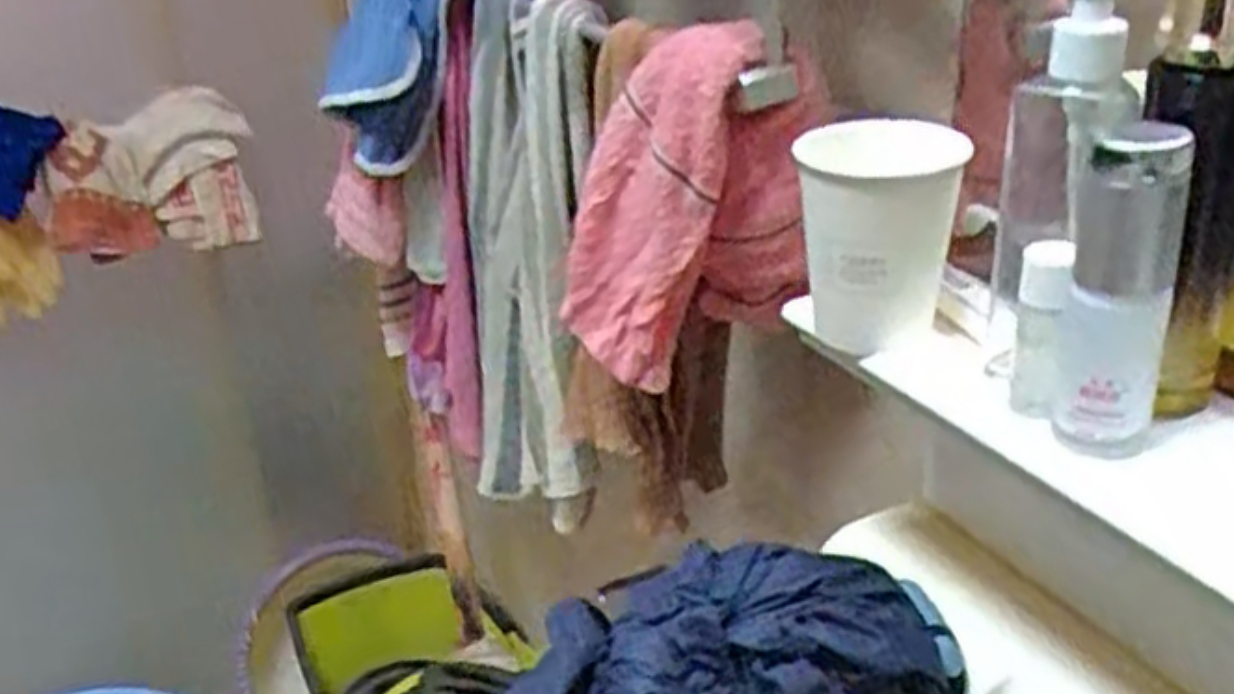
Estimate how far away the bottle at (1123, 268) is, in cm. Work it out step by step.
Endpoints: (1142, 119), (1097, 456)
Real size: about 12.7 cm
Apparent size = sqrt((1142 - 1097)^2 + (456 - 119)^2) = 340 px
Focal length: about 1230 px
Distance from the camera = focal length * real size / apparent size = 1230 * 12.7 / 340 = 45.9 cm
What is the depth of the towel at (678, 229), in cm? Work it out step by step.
Endpoints: (702, 24), (662, 394)
Real size: about 20.5 cm
Apparent size = sqrt((702 - 662)^2 + (394 - 24)^2) = 372 px
Distance from the camera = focal length * real size / apparent size = 1230 * 20.5 / 372 = 67.8 cm
